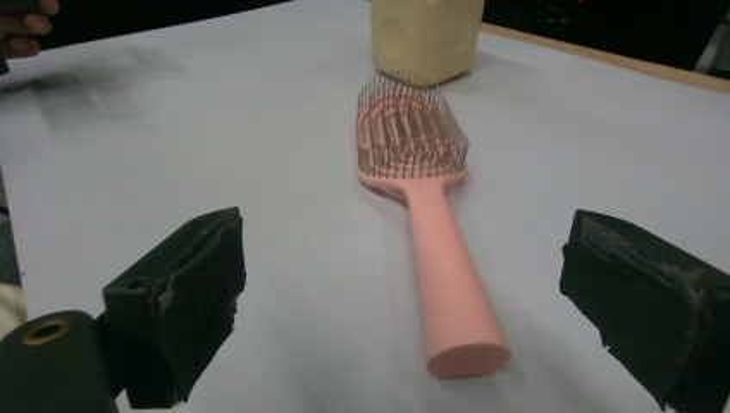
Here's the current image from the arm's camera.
How much farther from the camera is the point at [119, 164] than the point at [694, 203], in cm?
4.7
How much farther from the camera is the point at [665, 52] than the point at [95, 281], in cm?
124.6
How much farther from the camera is the point at [634, 35] than the point at [52, 86], in cm?
109.2
How much farther from the camera is the pink brush at [419, 188] than the point at [484, 376], in cm?
5.8
distance from the point at [95, 281] to the pink brush at [419, 188], in cm?
17.3
Next, the distance between the point at [634, 35] and the point at [52, 86]. Give it in cm.
184.5
Length of the straight line joining the point at [665, 52] and the point at [694, 203], in cm?
166.0
